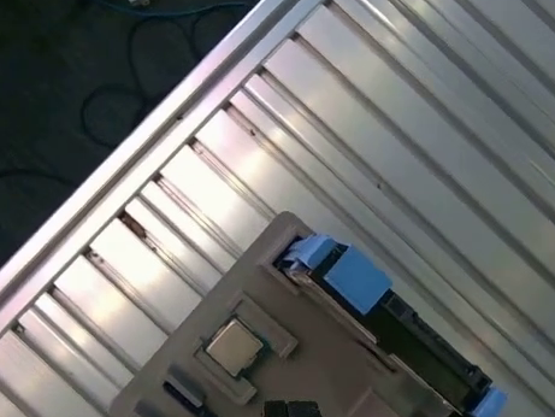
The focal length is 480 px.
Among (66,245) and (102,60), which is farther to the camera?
(102,60)

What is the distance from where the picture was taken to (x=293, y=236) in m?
0.350

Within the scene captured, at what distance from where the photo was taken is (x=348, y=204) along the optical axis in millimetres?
386

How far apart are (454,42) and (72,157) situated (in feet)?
3.375

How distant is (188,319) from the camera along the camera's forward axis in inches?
14.13

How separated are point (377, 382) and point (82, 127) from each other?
3.514 ft

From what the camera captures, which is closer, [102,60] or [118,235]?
[118,235]

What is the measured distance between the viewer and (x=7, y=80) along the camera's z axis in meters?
1.199

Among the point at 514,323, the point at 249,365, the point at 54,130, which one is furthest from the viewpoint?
the point at 54,130

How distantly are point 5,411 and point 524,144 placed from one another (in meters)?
0.466

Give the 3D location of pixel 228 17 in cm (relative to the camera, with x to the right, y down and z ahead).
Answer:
(-12.8, -49.3, 126.0)

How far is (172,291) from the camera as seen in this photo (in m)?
0.368

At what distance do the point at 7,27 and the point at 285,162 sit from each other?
1.158 metres

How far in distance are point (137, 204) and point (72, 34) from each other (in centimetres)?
104.4

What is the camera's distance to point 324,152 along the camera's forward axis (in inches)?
15.34

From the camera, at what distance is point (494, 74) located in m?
0.406

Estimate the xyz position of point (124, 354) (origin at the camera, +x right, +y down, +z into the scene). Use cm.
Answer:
(-12.0, 11.4, 36.2)

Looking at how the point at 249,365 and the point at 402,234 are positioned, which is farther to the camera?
the point at 402,234

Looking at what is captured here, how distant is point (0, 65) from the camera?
1201mm

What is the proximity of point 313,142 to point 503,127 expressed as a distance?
0.518 feet

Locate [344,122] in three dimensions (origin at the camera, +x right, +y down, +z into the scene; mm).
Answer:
(54, -69, 393)

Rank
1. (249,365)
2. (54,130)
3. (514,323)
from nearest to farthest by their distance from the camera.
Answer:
(249,365), (514,323), (54,130)

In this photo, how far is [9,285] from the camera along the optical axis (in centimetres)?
35.8
